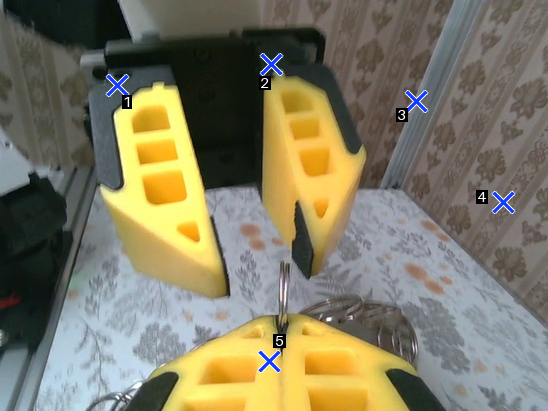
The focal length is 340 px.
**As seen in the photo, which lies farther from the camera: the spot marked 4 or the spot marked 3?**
The spot marked 3 is the more distant one.

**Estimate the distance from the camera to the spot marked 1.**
About 4.1 inches from the camera.

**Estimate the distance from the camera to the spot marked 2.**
Somewhere near 4.6 inches.

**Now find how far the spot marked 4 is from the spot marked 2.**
Looks like 27.2 inches.

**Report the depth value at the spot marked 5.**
About 2.6 inches.

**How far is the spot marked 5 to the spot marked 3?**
Roughly 34.0 inches in a straight line.

